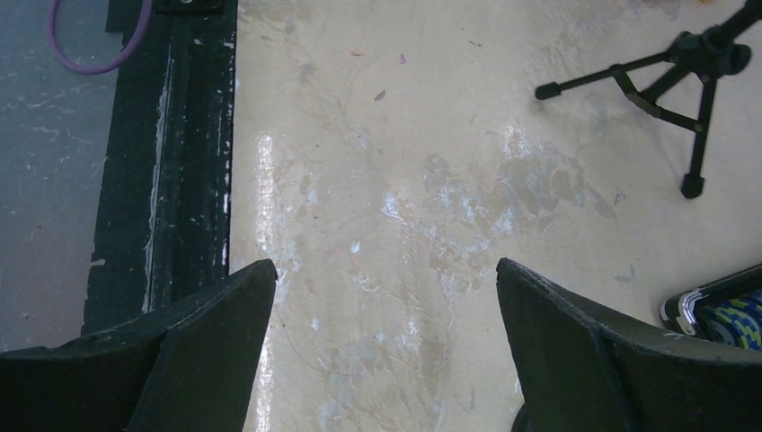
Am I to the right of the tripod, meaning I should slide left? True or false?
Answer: false
